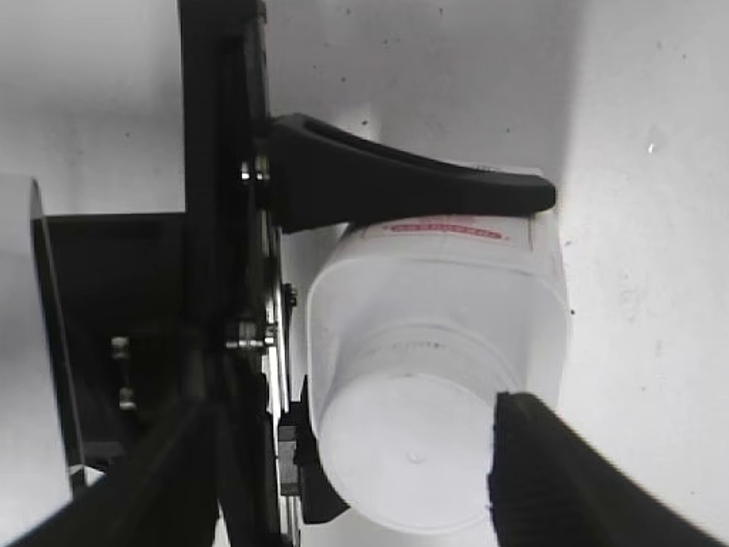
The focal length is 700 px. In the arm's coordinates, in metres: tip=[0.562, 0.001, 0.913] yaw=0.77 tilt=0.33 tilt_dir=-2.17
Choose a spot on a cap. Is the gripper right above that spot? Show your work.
Cap: pixel (409, 447)
Where the gripper would land: (367, 424)
Gap right in the picture ≈ 0.008 m
Gap up in the picture ≈ -0.003 m
Picture right, in the arm's axes = (cos(yaw), sin(yaw)) = (cos(0.77), sin(0.77)) = (0.718, 0.696)
Picture up, in the arm's axes = (-sin(yaw), cos(yaw)) = (-0.696, 0.718)
Move = gap right * picture right + gap up * picture up = 0.008 * (0.718, 0.696) + (-0.003) * (-0.696, 0.718) = (0.008, 0.003) m
New position = tip + move = (0.562, 0.001) + (0.008, 0.003) = (0.570, 0.004) m
Length of the move = sqrt(0.008^2 + 0.003^2) = 0.009 m
Lined up (within 0.02 m)? 0.009 < 0.02, so yes
